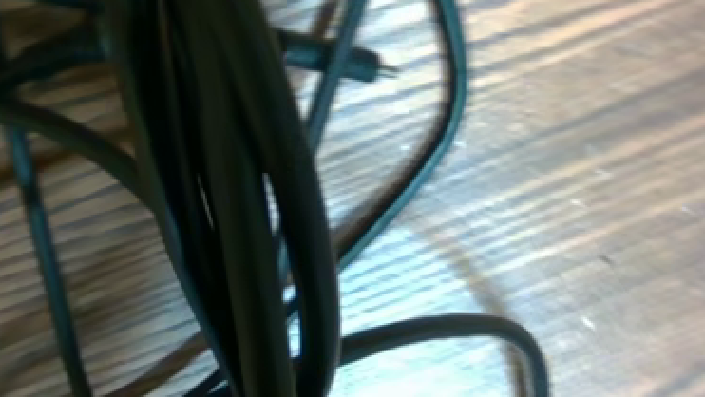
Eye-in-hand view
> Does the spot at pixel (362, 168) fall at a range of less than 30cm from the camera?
Yes.
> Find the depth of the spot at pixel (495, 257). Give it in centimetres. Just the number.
16.4
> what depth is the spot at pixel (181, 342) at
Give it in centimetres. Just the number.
15.2
